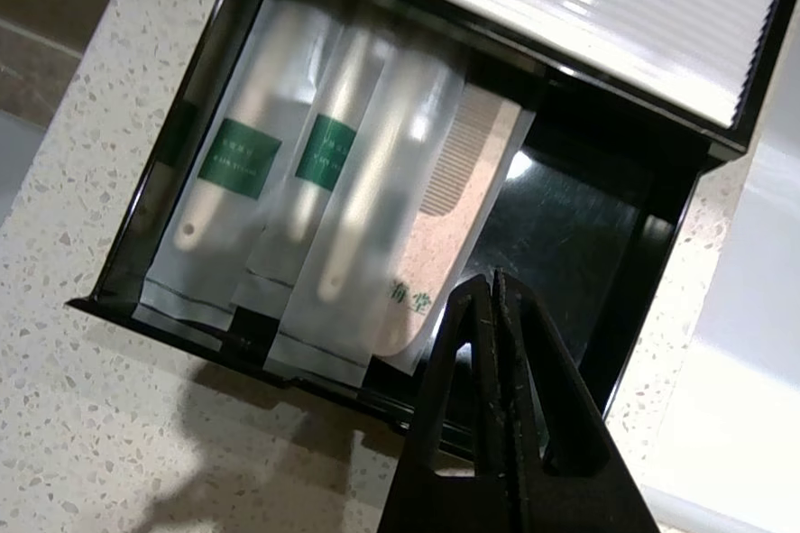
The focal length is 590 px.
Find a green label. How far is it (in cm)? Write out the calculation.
Pixel: (244, 149)
Edge pixels: (227, 188), (252, 128)
Span in pixels = √((252 − 227)² + (188 − 128)²) = 65 px
Real span ≈ 2.8 cm
Depth = focal length × real span / span in pixels = 590 × 2.8 / 65 = 25.4 cm
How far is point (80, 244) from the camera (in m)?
0.259
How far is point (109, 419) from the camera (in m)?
0.257
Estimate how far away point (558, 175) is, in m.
0.272
